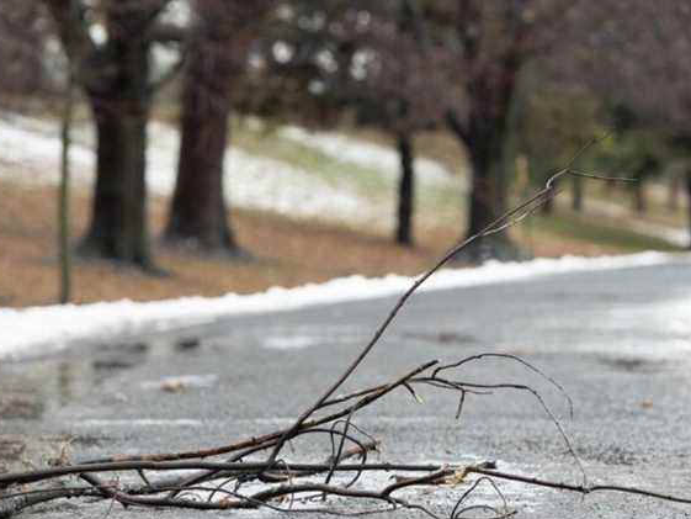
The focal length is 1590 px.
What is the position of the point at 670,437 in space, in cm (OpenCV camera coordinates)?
(195, 106, 955)

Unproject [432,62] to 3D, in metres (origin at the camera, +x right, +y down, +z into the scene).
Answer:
(2.01, -4.54, 36.61)

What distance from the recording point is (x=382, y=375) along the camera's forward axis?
1325cm

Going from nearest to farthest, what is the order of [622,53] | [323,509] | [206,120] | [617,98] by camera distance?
[323,509] → [206,120] → [622,53] → [617,98]

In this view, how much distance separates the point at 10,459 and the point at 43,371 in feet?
16.5

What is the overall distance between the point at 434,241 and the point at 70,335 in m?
31.1

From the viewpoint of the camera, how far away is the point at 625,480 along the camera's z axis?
25.9ft

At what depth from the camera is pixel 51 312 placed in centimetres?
1919

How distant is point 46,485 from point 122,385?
479cm

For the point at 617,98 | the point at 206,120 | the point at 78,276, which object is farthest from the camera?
the point at 617,98

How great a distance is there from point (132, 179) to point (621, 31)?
51.8 feet

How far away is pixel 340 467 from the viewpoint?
6.84 m

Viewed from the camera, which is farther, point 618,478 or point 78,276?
point 78,276

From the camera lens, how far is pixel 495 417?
10.5m

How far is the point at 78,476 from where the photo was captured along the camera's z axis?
24.6 feet

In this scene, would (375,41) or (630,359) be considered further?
(375,41)

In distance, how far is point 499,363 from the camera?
14167 millimetres

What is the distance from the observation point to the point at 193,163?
113ft

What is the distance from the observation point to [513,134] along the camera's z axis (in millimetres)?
40507

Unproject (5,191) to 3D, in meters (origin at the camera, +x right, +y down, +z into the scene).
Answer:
(-8.52, -1.70, 39.75)

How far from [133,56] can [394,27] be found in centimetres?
1419

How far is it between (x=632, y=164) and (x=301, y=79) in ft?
80.0

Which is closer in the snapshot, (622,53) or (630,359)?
(630,359)
